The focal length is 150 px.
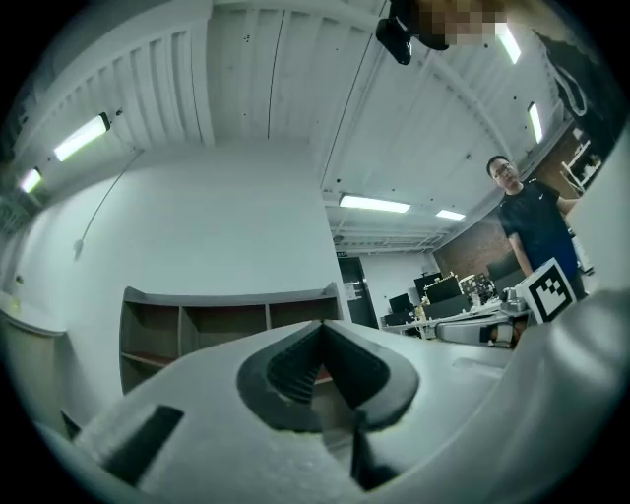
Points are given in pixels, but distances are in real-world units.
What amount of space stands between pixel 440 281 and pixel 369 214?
154.9 centimetres

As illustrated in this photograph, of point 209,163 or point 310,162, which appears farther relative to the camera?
point 310,162

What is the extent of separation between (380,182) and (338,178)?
0.637 meters

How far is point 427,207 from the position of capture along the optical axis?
97.66 inches

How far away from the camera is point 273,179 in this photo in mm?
909

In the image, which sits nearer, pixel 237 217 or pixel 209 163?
pixel 237 217

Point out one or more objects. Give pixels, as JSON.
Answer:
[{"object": "person", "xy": [532, 226]}]

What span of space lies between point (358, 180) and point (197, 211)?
1842mm

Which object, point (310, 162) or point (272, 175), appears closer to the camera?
point (272, 175)

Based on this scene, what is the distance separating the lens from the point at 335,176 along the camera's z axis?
174.6 centimetres

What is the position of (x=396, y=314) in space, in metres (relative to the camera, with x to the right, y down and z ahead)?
(1.456, 1.145, 2.420)

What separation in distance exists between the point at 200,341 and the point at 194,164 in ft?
3.808

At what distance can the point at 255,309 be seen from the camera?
0.496m

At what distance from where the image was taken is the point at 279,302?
0.462 m

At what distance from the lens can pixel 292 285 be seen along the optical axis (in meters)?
0.615

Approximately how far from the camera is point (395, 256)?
3.764m

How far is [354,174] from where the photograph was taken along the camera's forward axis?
68.98 inches

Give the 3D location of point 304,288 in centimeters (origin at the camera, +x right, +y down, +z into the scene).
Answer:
(-5.1, 15.7, 62.2)
